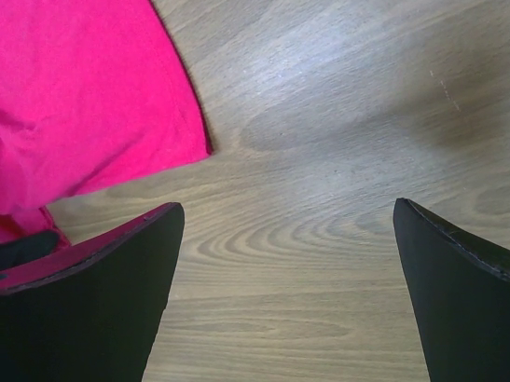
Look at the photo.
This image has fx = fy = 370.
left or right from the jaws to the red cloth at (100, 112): left
